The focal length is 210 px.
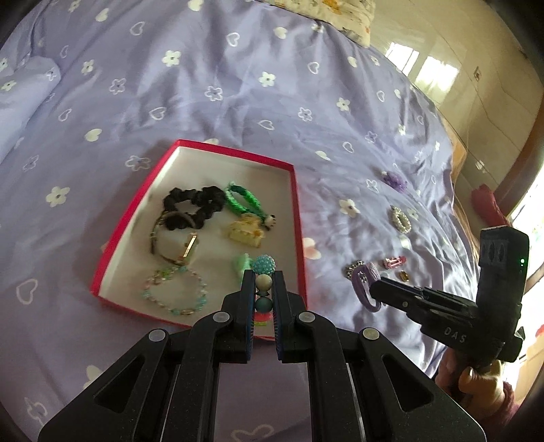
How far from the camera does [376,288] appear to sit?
166 mm

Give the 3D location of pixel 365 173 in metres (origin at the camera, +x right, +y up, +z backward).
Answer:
(0.261, 0.129, -0.478)

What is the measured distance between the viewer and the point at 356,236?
12.89 inches

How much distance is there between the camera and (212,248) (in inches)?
9.53

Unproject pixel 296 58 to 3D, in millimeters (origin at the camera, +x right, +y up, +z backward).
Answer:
(91, 443, -428)

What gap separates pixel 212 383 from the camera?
0.162ft

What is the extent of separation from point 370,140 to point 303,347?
0.69 m

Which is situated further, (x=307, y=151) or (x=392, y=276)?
(x=307, y=151)

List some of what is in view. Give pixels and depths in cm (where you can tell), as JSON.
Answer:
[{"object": "beaded bracelet", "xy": [263, 265]}, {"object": "red box", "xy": [296, 211], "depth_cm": 29.1}, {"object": "green bracelet", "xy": [243, 201]}, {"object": "watch", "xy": [185, 248], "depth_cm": 20.6}, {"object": "black scrunchie", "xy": [190, 203], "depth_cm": 26.8}, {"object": "pastel bead bracelet", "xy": [177, 292]}]

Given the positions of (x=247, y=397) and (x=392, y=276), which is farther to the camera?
(x=392, y=276)

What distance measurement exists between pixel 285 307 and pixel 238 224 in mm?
170

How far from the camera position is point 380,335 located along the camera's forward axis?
0.06m

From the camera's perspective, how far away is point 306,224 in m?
0.31

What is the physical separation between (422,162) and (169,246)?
0.87 m

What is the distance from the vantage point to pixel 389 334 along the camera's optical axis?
0.21m

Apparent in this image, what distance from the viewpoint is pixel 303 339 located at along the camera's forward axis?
70 mm

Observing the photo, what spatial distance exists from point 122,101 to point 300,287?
49.7cm

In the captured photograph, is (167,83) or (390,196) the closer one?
(167,83)
